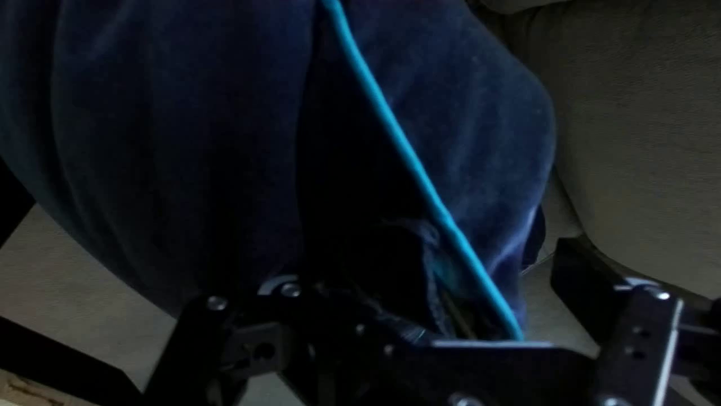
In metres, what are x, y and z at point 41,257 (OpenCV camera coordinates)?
(-0.911, 0.152, 1.172)

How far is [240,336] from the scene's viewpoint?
106 millimetres

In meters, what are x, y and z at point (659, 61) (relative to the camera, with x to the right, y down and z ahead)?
(0.297, -0.143, 0.414)

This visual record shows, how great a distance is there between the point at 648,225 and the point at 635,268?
20.8 cm

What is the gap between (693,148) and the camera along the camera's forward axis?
17.37 inches

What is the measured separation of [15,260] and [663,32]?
1510 millimetres

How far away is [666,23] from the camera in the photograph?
0.39 metres

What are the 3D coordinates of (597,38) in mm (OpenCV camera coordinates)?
(257, -182, 454)

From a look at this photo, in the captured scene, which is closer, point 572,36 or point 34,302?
point 572,36

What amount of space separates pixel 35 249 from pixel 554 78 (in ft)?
4.42

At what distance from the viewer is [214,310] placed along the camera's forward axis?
0.337 feet

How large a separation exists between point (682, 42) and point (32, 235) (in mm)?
1437

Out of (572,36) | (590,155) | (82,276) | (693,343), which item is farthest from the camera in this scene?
(82,276)

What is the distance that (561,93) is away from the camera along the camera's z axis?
0.54 meters

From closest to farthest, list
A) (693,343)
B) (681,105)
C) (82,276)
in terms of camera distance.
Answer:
(693,343)
(681,105)
(82,276)

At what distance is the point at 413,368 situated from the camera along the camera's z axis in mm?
77

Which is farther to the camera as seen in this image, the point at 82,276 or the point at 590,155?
the point at 82,276

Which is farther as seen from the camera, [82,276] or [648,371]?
[82,276]

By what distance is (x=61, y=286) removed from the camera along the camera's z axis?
1235 mm

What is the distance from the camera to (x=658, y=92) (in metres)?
0.43

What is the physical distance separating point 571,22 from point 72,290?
143.8 cm

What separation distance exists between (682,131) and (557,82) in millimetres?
151

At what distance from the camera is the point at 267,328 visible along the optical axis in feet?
0.36
